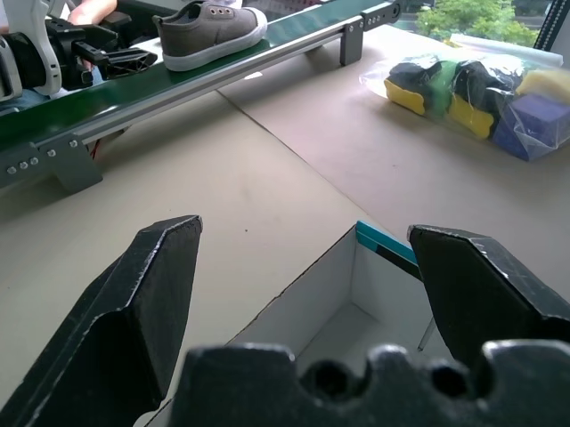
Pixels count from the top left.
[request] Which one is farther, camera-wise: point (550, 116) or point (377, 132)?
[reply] Point (377, 132)
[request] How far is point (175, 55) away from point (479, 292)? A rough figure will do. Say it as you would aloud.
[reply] Four hundred sixty-two millimetres
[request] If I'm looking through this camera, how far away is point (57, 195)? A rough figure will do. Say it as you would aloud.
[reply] Three hundred ninety-seven millimetres
